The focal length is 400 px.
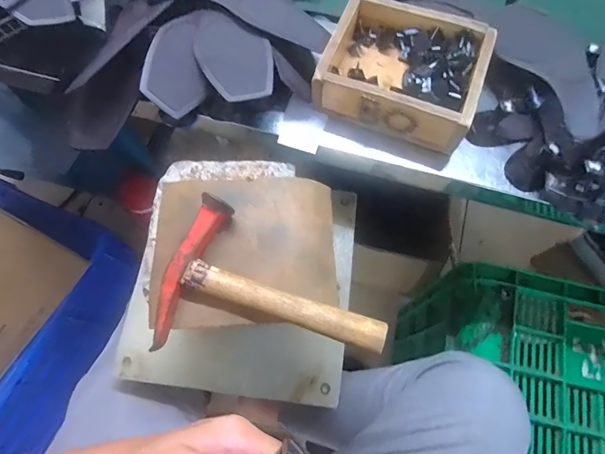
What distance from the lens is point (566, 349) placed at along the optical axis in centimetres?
61.2

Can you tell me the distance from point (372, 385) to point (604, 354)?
364 mm

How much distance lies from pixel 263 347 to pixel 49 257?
57.0cm

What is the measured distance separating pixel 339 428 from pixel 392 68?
477 mm

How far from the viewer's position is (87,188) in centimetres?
125.4

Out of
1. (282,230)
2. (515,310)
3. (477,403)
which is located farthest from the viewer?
(515,310)

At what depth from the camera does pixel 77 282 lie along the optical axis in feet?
3.057

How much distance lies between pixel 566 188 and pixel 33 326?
996mm

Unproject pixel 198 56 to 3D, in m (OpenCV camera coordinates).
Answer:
(-0.119, -0.196, 0.456)

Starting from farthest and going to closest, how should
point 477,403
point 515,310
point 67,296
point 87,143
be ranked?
1. point 67,296
2. point 515,310
3. point 87,143
4. point 477,403

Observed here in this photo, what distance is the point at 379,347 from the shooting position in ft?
1.190

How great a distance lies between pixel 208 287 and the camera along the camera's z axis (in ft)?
1.223

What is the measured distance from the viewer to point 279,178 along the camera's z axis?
16.93 inches

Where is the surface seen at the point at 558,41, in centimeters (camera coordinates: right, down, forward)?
(32.5, -23.6, 50.2)

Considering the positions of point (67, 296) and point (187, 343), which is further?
point (67, 296)

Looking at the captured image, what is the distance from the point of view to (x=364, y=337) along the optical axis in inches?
14.32

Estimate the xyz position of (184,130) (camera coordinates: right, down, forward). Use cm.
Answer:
(-37.5, -30.9, 128.0)

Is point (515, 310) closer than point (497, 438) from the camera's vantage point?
No

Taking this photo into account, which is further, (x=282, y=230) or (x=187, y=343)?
(x=187, y=343)

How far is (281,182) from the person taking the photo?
1.405 feet

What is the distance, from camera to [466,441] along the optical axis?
0.439 m

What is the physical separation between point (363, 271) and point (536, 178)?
0.624m

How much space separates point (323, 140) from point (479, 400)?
34.2cm
